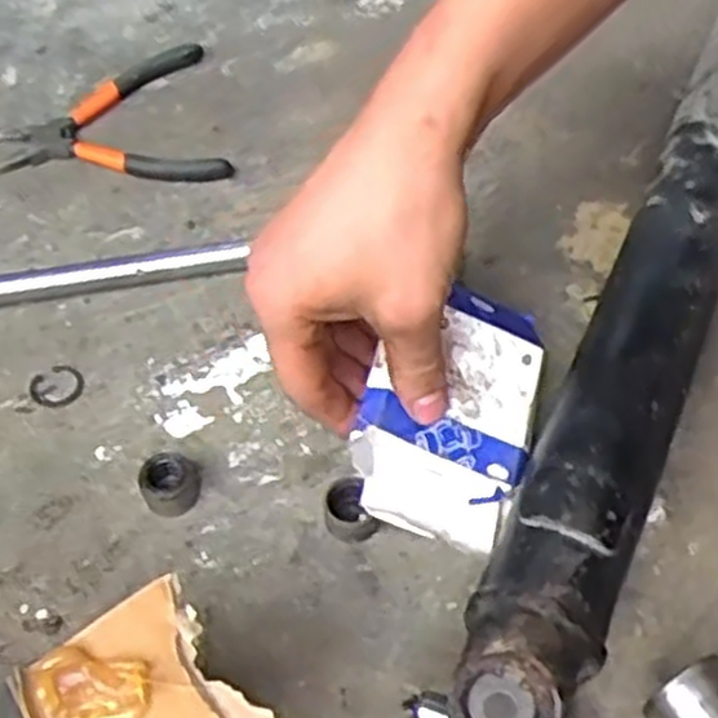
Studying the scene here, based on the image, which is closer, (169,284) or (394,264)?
(394,264)

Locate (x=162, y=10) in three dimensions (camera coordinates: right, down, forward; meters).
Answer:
(-0.125, -0.221, 0.630)

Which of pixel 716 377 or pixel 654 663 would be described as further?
pixel 716 377

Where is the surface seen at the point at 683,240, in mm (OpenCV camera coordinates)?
(144, -52, 440)

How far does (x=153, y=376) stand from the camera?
1.580 feet

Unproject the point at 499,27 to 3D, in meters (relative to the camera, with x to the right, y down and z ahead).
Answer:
(0.047, -0.112, 0.336)

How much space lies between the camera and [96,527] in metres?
0.43

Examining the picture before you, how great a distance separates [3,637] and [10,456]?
8.8 centimetres

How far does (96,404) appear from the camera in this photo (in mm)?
472

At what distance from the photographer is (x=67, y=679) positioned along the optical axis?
297 millimetres

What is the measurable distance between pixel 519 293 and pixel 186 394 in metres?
0.17

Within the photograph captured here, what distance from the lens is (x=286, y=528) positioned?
0.43m

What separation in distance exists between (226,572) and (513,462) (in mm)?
129

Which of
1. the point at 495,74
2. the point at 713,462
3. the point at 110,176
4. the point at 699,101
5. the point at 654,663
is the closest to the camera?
the point at 495,74

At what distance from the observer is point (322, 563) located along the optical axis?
420 mm

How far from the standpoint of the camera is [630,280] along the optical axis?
42.9 cm

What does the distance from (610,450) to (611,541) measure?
39 millimetres

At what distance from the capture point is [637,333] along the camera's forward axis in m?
0.42

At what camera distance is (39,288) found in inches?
19.78

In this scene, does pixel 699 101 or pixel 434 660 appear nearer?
pixel 434 660

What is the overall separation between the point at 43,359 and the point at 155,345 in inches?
2.15

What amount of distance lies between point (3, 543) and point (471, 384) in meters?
0.21

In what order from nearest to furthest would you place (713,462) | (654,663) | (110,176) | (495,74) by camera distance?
(495,74) → (654,663) → (713,462) → (110,176)
